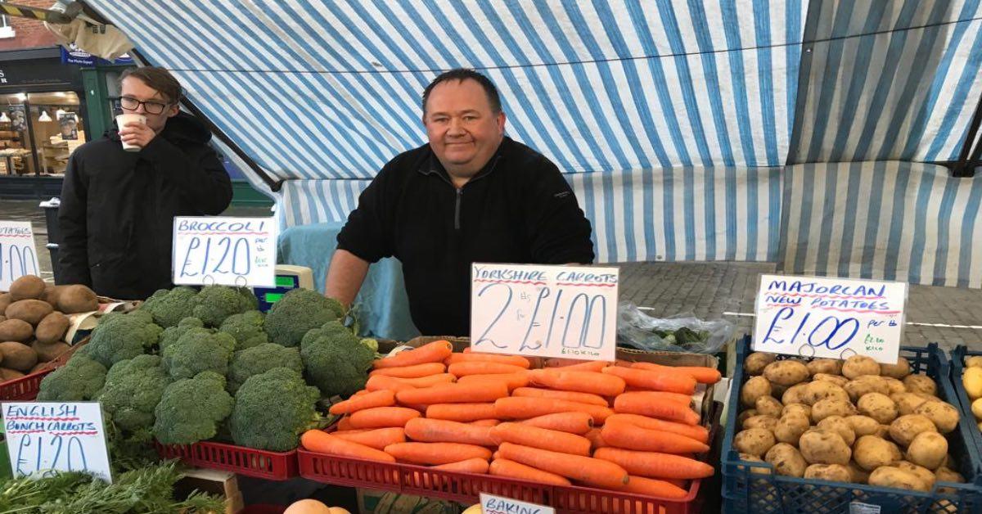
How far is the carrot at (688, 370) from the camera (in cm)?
177.1
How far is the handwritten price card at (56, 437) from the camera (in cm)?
152.0
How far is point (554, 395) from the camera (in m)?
1.670
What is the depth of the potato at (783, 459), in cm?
134.3
